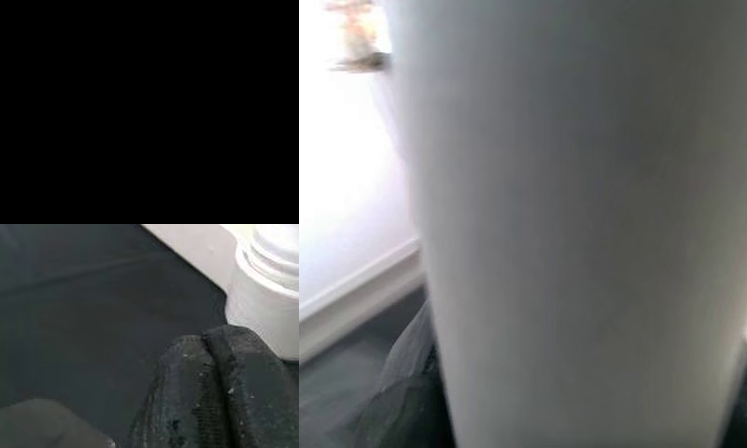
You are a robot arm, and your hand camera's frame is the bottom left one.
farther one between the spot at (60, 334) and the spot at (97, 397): the spot at (60, 334)
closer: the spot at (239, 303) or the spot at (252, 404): the spot at (252, 404)
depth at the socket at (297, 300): 7.2 inches
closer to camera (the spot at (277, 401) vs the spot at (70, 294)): the spot at (277, 401)
